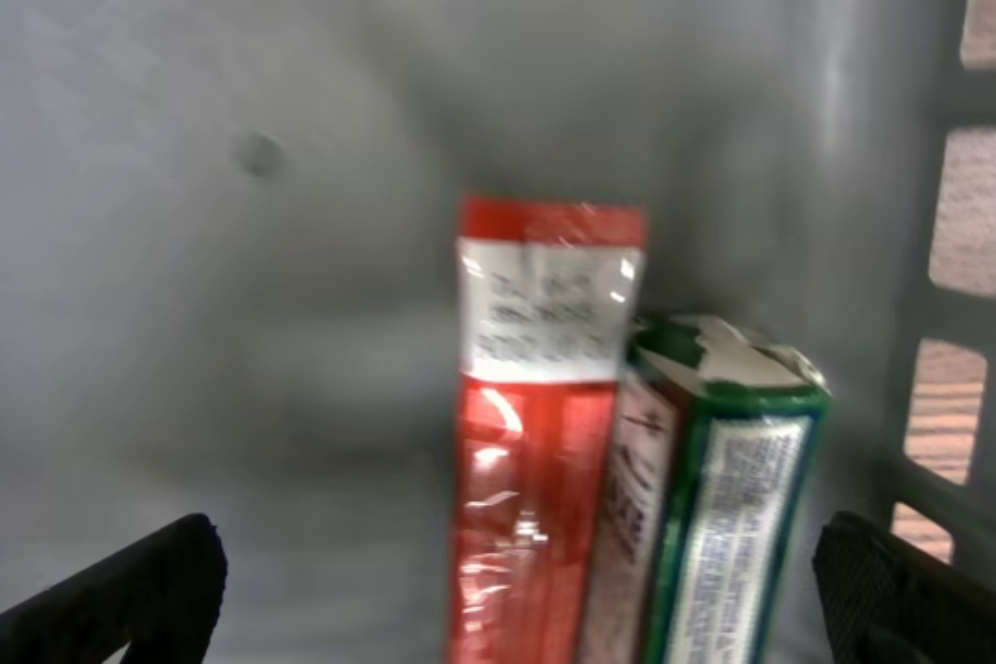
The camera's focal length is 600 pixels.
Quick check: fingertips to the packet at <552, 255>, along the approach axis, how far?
~3.1 centimetres
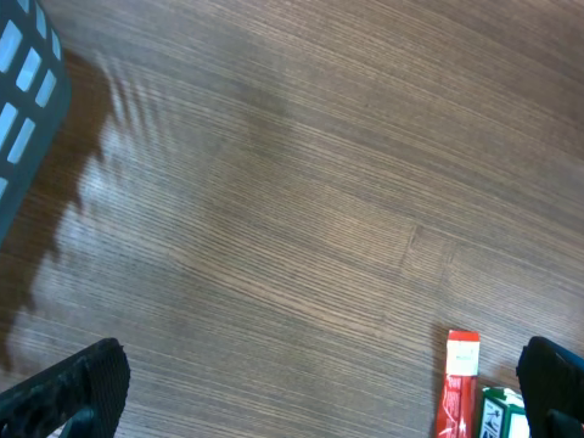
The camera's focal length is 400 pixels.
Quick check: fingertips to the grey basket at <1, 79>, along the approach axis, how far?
~12.9 centimetres
